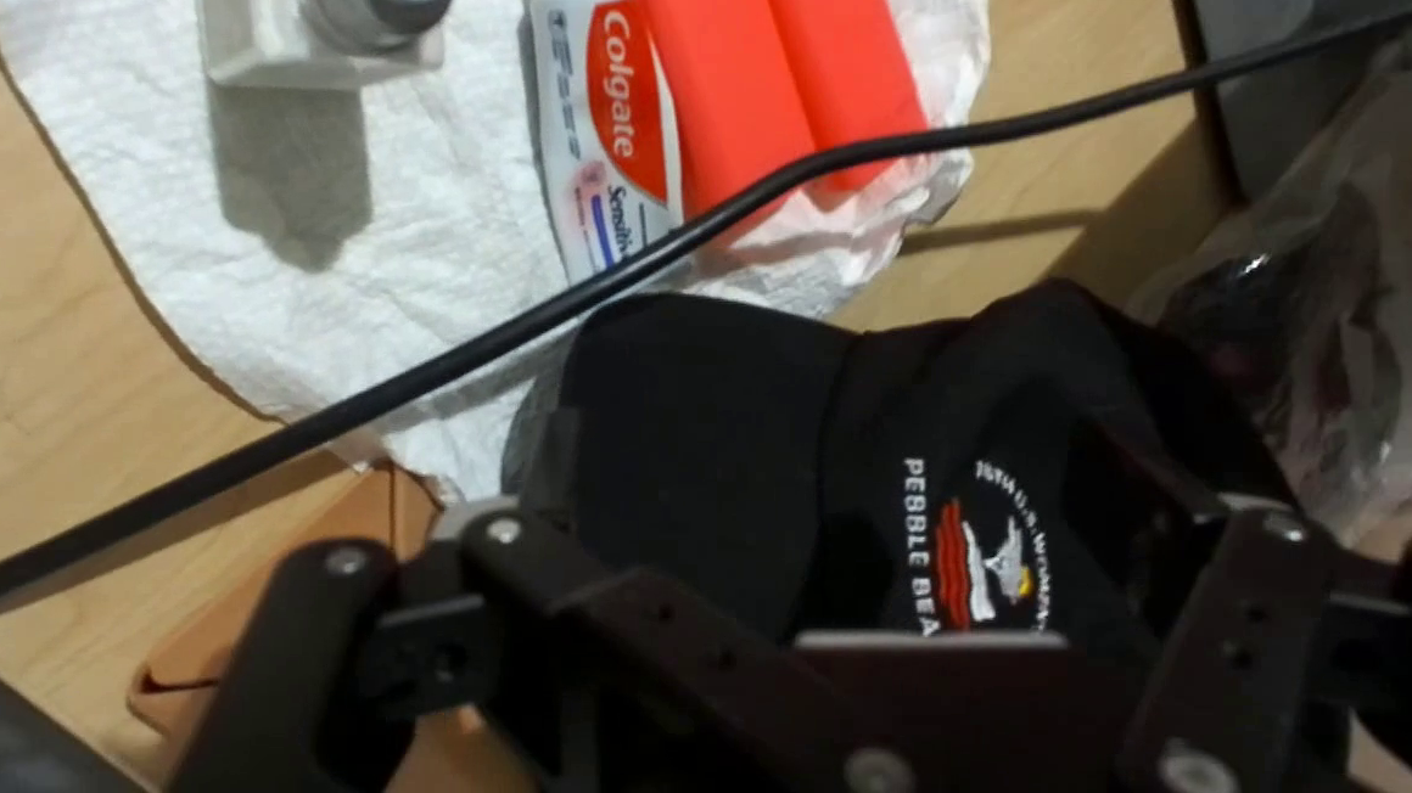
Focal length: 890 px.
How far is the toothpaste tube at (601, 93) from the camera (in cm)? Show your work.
Physical size ~ 3.4 cm
Edges: (540, 101), (668, 85)
Size in pixels = sqrt((668 - 540)**2 + (101 - 85)**2) = 129 px
Depth = focal length * physical size / size in pixels = 890 * 3.4 / 129 = 23.5 cm
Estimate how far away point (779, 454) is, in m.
0.229
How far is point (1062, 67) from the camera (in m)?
0.349
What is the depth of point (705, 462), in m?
0.222
